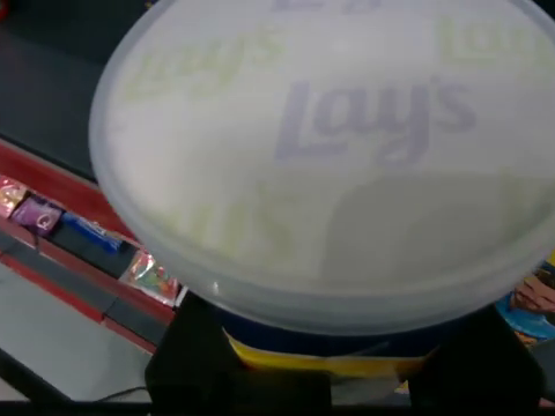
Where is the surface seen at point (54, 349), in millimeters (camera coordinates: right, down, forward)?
(-660, 421, 1159)

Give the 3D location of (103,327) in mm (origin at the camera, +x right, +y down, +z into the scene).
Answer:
(-522, 360, 1168)

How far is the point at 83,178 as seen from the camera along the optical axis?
36.5 cm

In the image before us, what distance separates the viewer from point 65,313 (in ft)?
3.952

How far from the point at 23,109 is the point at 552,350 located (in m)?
0.543

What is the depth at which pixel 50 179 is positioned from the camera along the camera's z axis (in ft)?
1.259

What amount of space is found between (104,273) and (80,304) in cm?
49.7

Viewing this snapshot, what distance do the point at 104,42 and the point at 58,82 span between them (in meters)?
0.089

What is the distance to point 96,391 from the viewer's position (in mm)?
1096

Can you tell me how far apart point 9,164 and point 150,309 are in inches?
16.50

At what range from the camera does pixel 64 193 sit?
1.252 feet

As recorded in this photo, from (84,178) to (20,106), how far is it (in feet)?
0.515

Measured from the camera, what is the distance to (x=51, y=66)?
48.3cm

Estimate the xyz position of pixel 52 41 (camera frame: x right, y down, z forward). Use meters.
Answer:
(-0.298, -0.222, 0.518)

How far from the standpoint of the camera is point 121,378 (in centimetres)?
109.8

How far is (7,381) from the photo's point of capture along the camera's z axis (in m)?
0.409

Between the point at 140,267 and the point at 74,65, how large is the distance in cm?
40.4

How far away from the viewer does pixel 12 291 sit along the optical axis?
1268 mm
